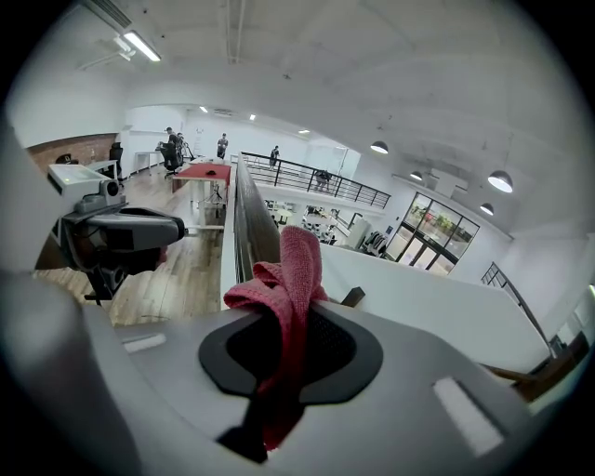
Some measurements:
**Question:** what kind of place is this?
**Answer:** Indoor workspace with an upper level

**Question:** From where the camera sits, does the spot at [354, 258] lie nearer than the crumpled pink-red cloth at [296, 271]? (Y/N)
**Answer:** N.

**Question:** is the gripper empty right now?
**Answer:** No, it's holding a piece of cloth.

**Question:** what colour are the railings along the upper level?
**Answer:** Black

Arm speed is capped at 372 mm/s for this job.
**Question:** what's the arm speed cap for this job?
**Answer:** 372 mm/s

